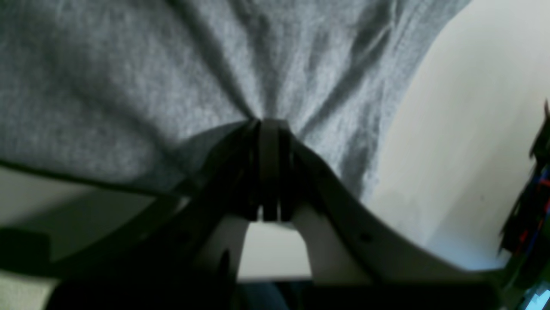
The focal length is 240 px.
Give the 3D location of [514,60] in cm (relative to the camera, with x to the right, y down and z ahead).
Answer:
(24.3, -9.6, 23.4)

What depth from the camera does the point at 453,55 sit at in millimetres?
178

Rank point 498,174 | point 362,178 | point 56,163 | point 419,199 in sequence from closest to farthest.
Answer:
point 56,163 < point 362,178 < point 419,199 < point 498,174

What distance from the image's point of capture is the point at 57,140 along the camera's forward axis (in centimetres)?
8.8

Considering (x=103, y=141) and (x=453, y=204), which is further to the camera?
(x=453, y=204)

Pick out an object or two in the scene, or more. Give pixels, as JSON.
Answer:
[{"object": "shoulder", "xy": [267, 116]}]

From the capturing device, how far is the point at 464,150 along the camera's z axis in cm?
25.3

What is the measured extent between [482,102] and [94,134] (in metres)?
0.313

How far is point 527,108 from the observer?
30.6 centimetres

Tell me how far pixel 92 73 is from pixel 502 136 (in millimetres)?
415

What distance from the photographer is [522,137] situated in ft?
1.123

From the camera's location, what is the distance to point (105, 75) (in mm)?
88

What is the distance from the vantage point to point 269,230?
0.151 meters

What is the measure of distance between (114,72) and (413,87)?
18.0 centimetres

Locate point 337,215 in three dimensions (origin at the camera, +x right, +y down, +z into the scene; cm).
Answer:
(1.7, 1.6, 6.4)

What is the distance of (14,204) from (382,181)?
215mm

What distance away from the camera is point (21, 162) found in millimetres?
85

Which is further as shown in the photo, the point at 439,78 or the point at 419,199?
the point at 419,199
